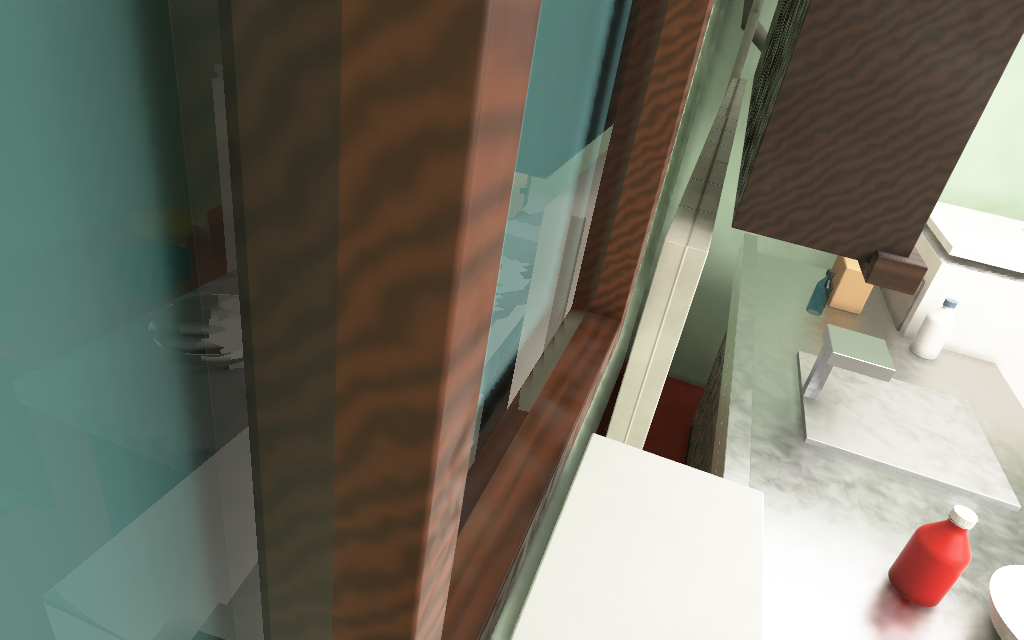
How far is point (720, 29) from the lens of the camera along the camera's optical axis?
2878 mm

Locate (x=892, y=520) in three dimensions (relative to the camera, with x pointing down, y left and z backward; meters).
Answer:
(0.473, -0.898, -1.487)

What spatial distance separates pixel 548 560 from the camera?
46.1cm

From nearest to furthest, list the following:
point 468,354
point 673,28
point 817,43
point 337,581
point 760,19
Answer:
1. point 468,354
2. point 337,581
3. point 673,28
4. point 817,43
5. point 760,19

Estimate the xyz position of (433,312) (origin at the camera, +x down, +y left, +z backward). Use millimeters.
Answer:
(-2, 21, -167)

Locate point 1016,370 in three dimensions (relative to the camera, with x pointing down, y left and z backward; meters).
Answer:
(0.183, -1.826, -2.280)

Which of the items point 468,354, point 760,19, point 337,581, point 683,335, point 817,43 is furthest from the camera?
point 683,335

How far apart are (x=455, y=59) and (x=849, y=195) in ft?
2.631

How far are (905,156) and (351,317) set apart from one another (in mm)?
805

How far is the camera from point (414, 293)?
0.167 m

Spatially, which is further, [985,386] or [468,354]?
[985,386]

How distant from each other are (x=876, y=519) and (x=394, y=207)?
1.669 metres

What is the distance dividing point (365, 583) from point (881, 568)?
1470 millimetres

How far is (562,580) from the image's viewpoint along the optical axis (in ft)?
1.470

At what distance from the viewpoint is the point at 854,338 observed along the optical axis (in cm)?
179.2

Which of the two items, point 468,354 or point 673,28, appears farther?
point 673,28

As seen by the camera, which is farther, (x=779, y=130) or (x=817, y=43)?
(x=779, y=130)

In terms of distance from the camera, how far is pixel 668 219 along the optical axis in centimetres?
333.2

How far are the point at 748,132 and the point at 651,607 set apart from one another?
3.649ft

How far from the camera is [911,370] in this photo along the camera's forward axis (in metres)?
2.148

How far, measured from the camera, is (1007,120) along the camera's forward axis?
8.740ft

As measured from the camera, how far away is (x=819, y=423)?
175.7cm

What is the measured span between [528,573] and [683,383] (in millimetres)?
2100
